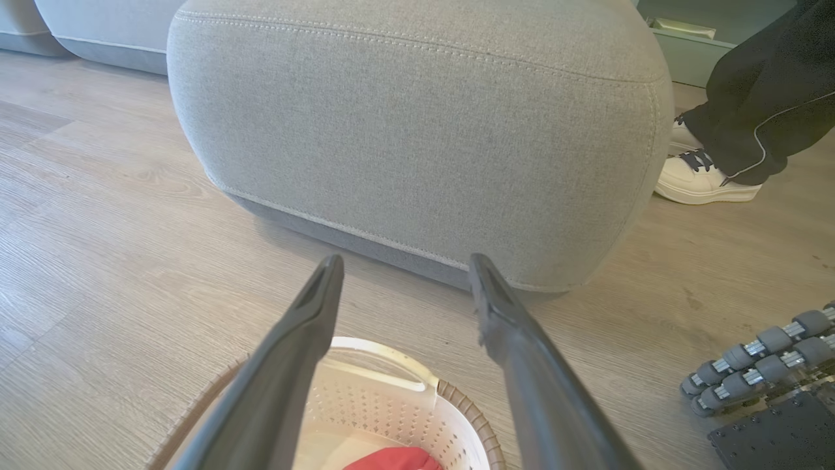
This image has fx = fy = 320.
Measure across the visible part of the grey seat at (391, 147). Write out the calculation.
Real size ≈ 53.6 cm
Endpoints: (192, 147), (667, 147)
Apparent size = 667 − 192 = 475 px
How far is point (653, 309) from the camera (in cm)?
49.0
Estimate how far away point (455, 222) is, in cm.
33.4
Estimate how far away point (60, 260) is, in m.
0.486
